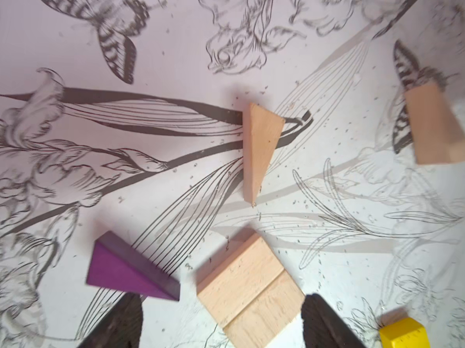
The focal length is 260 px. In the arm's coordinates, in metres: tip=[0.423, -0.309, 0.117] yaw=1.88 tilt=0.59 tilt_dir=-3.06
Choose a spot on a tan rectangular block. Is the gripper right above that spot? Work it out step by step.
Tan rectangular block: at (274, 308)
Where the gripper would land: (204, 246)
Offset right in the picture ~ 0.049 m
Offset up in the picture ~ -0.040 m
Picture right, in the arm's axes = (cos(yaw), sin(yaw)) = (cos(1.88), sin(1.88)) = (-0.304, 0.953)
Picture up, in the arm's axes = (-sin(yaw), cos(yaw)) = (-0.953, -0.304)
Move = offset right * picture right + offset up * picture up = 0.049 * (-0.304, 0.953) + (-0.040) * (-0.953, -0.304) = (0.023, 0.059) m
New position = tip + move = (0.423, -0.309) + (0.023, 0.059) = (0.446, -0.250) m
Distance to move = sqrt(0.023**2 + 0.059**2) = 0.063 m
Lined up (within 0.02 m)? 0.063 >= 0.02, so no
